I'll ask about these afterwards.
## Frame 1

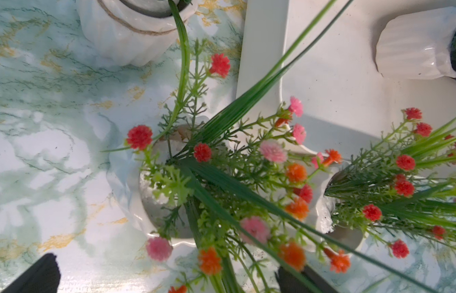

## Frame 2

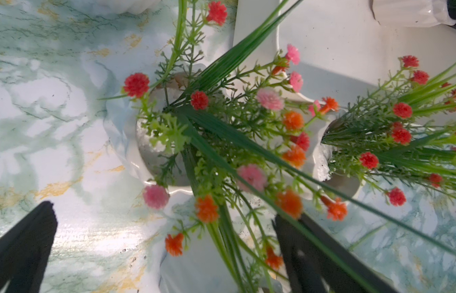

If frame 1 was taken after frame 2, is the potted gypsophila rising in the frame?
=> no
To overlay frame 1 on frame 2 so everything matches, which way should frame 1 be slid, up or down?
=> up
